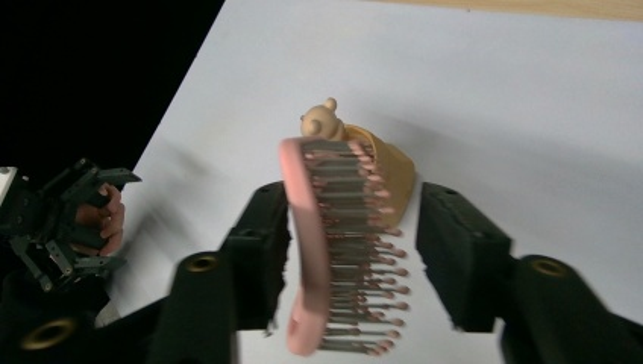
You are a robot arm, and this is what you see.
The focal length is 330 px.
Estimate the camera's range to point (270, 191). 9.6 centimetres.
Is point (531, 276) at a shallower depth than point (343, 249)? Yes.
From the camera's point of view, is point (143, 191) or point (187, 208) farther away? Point (143, 191).
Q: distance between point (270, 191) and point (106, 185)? 39.3 centimetres.
